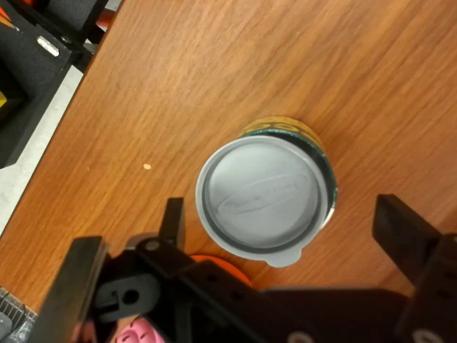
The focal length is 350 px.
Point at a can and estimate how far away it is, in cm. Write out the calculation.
Location: (266, 188)
Edges: (217, 150), (320, 230)
Size in pixels = sqrt((320 - 217)^2 + (230 - 150)^2) = 130 px
Actual size ≈ 6.5 cm
Distance = focal length * actual size / size in pixels = 350 * 6.5 / 130 = 17.5 cm
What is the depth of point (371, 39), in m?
0.20
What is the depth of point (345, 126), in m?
0.22
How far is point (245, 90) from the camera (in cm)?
22.4
